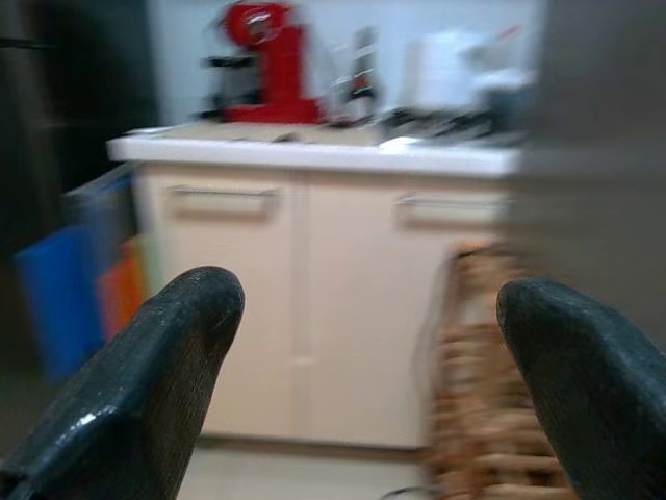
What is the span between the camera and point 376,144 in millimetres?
803

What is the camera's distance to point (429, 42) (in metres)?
0.960

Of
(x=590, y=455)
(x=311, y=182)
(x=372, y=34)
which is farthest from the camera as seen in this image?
(x=372, y=34)

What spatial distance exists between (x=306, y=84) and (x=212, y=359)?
3.429ft

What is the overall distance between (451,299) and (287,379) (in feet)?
1.308

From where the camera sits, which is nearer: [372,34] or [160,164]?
[160,164]

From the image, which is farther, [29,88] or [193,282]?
[29,88]

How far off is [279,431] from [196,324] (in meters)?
1.007

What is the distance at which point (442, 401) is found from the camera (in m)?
0.878

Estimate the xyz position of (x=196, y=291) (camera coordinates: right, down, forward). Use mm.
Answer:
(-27, 8, 82)

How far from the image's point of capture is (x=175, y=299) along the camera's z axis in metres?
0.078

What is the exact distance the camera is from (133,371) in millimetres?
61

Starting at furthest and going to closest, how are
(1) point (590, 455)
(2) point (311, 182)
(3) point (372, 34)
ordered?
(3) point (372, 34) → (2) point (311, 182) → (1) point (590, 455)

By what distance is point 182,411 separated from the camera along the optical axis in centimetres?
7.3

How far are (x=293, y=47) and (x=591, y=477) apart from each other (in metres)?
1.062

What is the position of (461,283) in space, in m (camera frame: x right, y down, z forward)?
(0.240, 0.062, 0.795)

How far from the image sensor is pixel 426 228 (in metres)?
0.804

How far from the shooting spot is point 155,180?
812mm

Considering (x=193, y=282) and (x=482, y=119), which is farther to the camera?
(x=482, y=119)

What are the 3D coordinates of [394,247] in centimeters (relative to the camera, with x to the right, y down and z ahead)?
(11.7, -0.7, 82.1)

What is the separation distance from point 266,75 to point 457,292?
67.9 centimetres

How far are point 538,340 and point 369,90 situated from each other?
1.104 m

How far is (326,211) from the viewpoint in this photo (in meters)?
0.806
